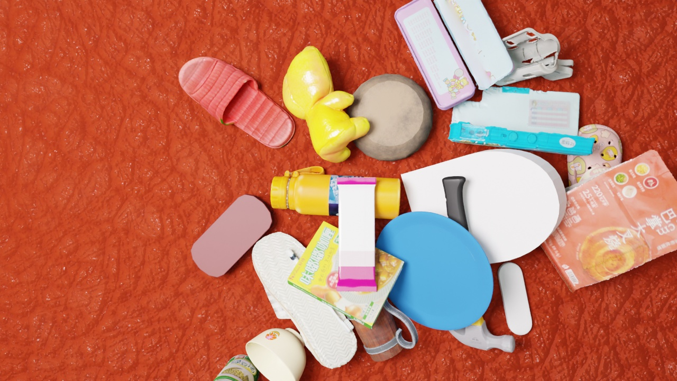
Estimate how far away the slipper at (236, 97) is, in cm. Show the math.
Edge pixels: (188, 61), (288, 142)
Physical span across the view: about 24.2 cm
Apparent span = sqrt((288 - 188)^2 + (142 - 61)^2) = 129 px
Focal length: about 490 px
Distance = focal length * physical span / apparent span = 490 * 24.2 / 129 = 91.9 cm
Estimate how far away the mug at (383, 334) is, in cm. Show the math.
Edge pixels: (363, 345), (412, 321)
Physical span across the view: about 9.9 cm
Apparent span = sqrt((412 - 363)^2 + (345 - 321)^2) = 55 px
Distance = focal length * physical span / apparent span = 490 * 9.9 / 55 = 88.2 cm
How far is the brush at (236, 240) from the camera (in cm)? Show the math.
Edge pixels: (263, 203), (198, 268)
Physical span across the view: about 17.4 cm
Apparent span = sqrt((263 - 198)^2 + (268 - 203)^2) = 92 px
Distance = focal length * physical span / apparent span = 490 * 17.4 / 92 = 92.7 cm
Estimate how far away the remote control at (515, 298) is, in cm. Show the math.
Edge pixels: (508, 262), (521, 335)
Physical span across the view: about 13.9 cm
Apparent span = sqrt((521 - 508)^2 + (335 - 262)^2) = 74 px
Distance = focal length * physical span / apparent span = 490 * 13.9 / 74 = 92.0 cm
